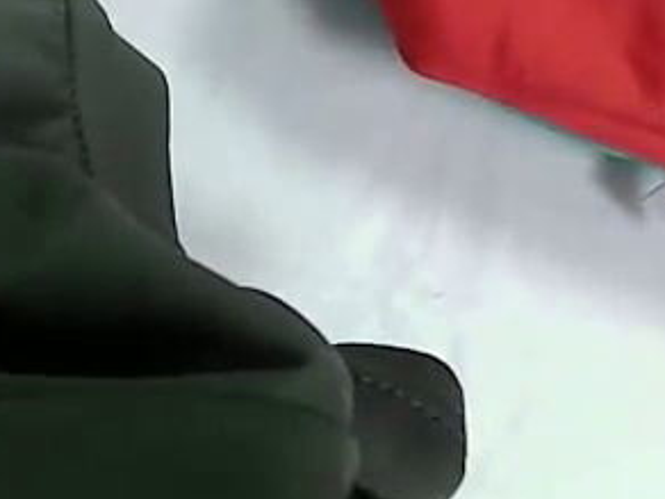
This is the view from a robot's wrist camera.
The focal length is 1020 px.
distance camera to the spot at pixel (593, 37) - 19 centimeters.
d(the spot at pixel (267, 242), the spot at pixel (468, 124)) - 5 centimeters.
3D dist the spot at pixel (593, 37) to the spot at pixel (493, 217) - 4 centimeters.
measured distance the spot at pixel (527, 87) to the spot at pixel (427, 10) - 2 centimeters.
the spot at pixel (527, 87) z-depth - 19 centimeters.
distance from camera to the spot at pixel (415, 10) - 18 centimeters.
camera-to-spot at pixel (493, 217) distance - 21 centimeters.
